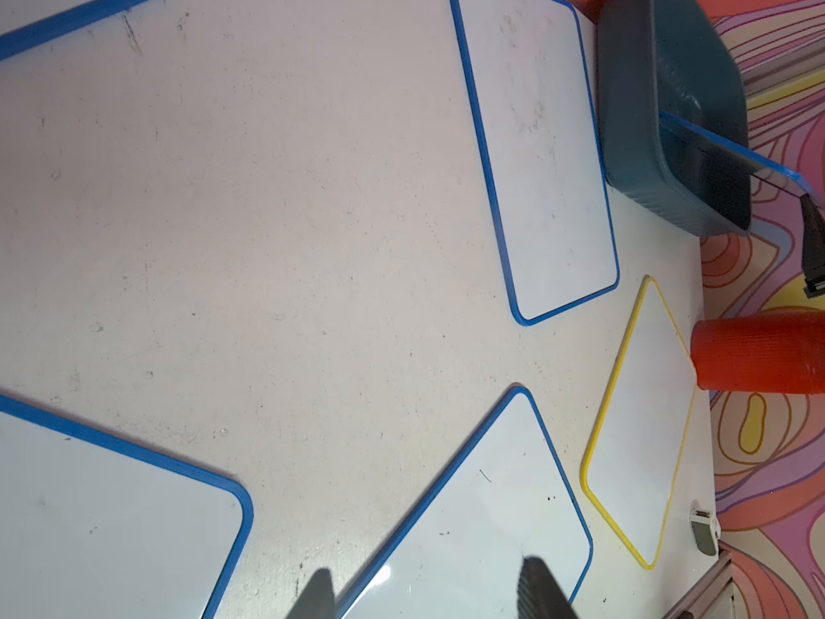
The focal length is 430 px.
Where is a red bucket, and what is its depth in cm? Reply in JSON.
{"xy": [770, 350], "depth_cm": 59.0}
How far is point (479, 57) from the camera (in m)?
0.37
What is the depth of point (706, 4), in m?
0.55
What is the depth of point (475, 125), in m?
0.37
